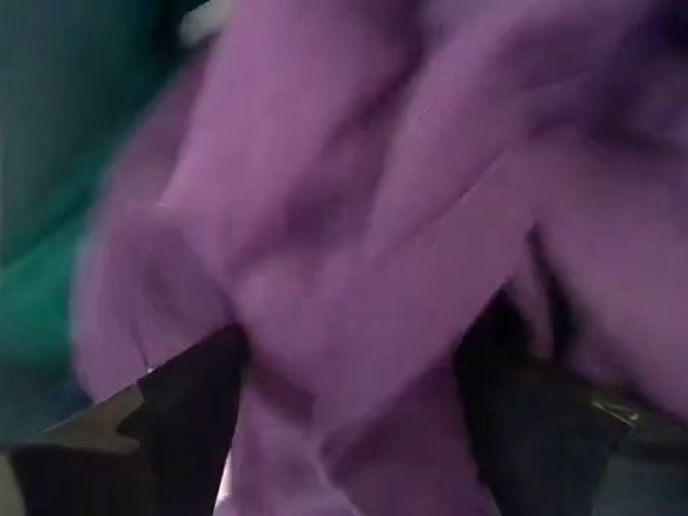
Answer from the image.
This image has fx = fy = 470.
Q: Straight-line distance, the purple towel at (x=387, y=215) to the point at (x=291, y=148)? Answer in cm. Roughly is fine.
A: 2 cm.
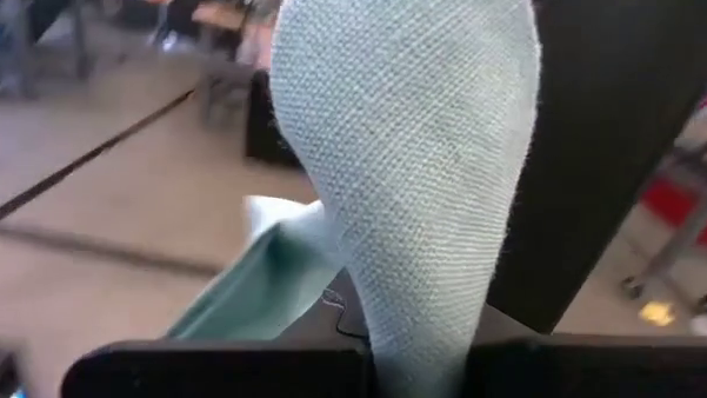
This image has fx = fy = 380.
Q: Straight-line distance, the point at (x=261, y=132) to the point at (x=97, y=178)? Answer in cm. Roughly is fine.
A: 95 cm.
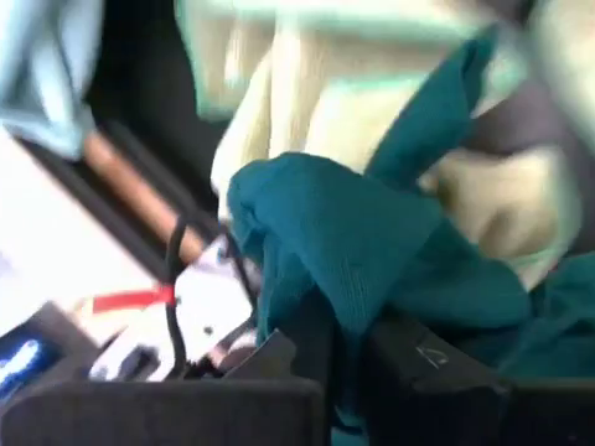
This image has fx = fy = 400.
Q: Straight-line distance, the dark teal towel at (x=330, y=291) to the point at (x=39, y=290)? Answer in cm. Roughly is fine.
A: 34 cm.
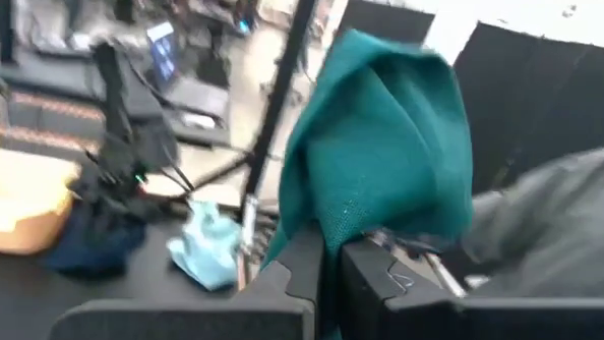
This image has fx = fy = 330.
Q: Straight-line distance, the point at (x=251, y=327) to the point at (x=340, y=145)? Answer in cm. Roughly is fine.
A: 7 cm.
